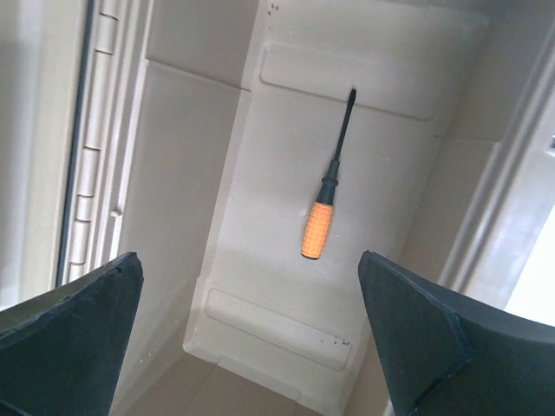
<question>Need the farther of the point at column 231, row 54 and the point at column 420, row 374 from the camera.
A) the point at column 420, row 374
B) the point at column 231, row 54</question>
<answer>B) the point at column 231, row 54</answer>
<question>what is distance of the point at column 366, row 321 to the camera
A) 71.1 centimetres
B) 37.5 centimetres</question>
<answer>B) 37.5 centimetres</answer>
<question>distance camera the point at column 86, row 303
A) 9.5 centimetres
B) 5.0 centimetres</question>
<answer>A) 9.5 centimetres</answer>
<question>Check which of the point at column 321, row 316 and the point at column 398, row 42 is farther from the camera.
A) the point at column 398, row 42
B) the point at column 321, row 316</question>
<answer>B) the point at column 321, row 316</answer>
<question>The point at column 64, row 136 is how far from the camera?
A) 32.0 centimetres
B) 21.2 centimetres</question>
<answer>B) 21.2 centimetres</answer>
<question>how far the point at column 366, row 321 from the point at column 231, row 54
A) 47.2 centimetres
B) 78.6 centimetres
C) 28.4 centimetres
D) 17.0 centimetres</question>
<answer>C) 28.4 centimetres</answer>
